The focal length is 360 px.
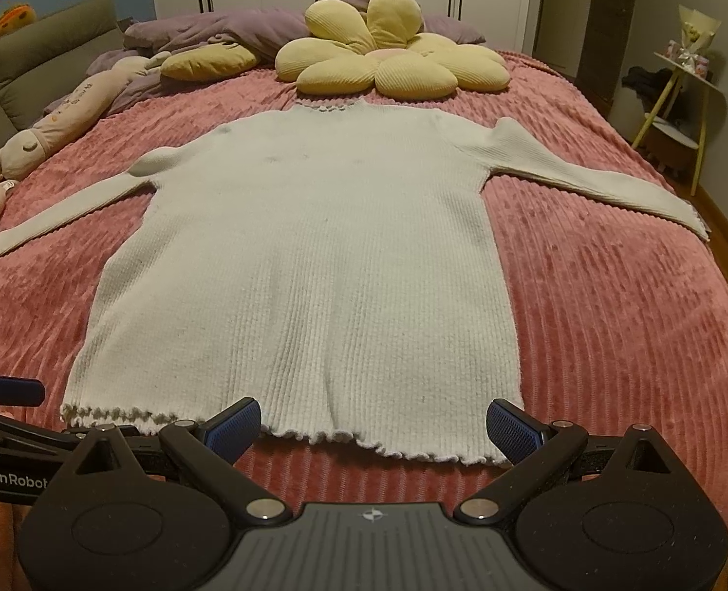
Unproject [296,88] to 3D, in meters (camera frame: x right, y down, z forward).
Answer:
(-0.140, -0.427, 0.651)

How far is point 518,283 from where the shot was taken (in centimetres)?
27.8

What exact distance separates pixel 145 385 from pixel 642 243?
500 millimetres

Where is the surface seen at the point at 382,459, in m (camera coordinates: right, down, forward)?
(0.011, 0.102, 0.210)

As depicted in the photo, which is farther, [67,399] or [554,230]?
[554,230]

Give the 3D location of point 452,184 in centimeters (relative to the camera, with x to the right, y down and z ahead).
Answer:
(9.6, -12.2, 37.6)

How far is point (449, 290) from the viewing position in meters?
0.273

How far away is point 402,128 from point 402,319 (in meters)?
0.343

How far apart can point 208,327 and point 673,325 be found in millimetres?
407

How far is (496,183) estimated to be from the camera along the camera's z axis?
38.7 cm

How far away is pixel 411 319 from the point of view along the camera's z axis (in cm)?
25.9

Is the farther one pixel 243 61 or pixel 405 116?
pixel 243 61

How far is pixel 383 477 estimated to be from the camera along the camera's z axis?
20.2 centimetres

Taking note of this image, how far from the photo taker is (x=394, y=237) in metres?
0.317

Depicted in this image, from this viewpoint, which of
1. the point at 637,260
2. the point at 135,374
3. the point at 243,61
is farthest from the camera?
the point at 243,61

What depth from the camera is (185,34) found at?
87.3cm

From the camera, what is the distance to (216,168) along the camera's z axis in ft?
1.400

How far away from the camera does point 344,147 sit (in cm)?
44.9

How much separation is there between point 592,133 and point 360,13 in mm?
640

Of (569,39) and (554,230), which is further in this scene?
(569,39)

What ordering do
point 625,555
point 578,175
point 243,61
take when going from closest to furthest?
1. point 625,555
2. point 578,175
3. point 243,61

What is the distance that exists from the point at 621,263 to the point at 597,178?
0.565ft
